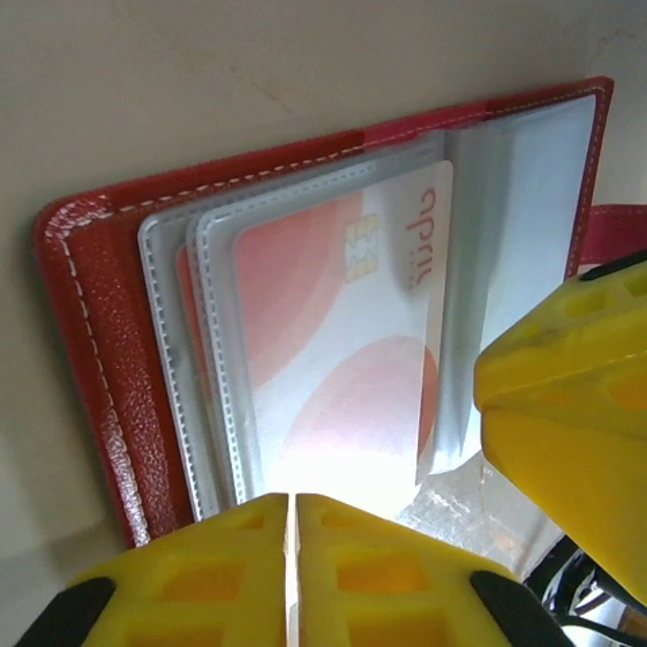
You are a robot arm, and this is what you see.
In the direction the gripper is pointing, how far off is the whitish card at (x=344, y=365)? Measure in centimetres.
2.2
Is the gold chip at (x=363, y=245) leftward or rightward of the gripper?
right
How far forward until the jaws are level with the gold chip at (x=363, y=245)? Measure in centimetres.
2.4
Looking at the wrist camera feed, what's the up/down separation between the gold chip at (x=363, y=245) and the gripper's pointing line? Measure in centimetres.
4.3 up
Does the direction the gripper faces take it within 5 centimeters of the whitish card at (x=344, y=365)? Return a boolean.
True
